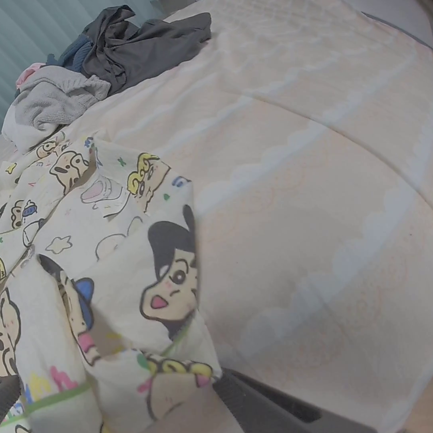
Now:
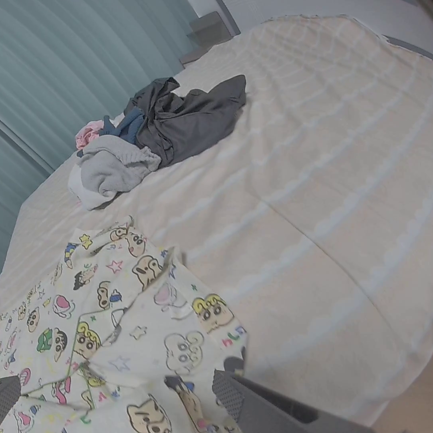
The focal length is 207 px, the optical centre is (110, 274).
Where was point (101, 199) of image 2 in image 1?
[37, 135]
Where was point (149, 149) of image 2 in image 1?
[97, 77]
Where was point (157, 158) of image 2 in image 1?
[106, 83]
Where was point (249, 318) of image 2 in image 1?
[265, 222]
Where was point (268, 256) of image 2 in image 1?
[269, 142]
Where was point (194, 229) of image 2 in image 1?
[153, 133]
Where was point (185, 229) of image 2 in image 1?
[140, 135]
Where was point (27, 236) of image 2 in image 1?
out of view
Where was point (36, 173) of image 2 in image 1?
out of view
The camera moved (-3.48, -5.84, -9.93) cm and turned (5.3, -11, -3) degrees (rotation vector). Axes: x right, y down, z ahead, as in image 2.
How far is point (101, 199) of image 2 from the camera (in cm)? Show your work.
In image 1: (37, 135)
Lens distortion: too large to triangulate
Estimated depth: about 47.6 cm
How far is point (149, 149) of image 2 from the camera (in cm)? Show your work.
In image 1: (97, 77)
Lens distortion: too large to triangulate
Estimated depth: about 43.4 cm
